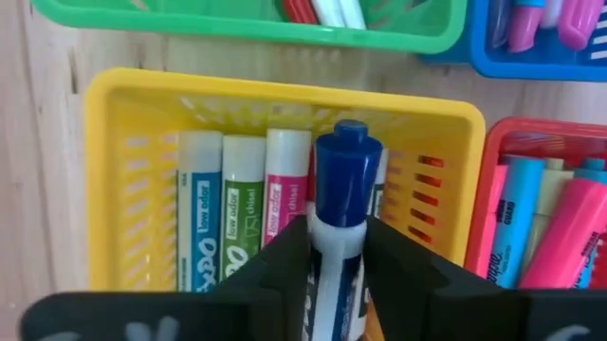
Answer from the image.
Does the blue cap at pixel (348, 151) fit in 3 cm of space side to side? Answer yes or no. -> Yes.
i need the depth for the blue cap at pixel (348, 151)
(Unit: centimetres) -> 7.7
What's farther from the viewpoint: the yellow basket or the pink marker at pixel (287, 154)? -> pink marker
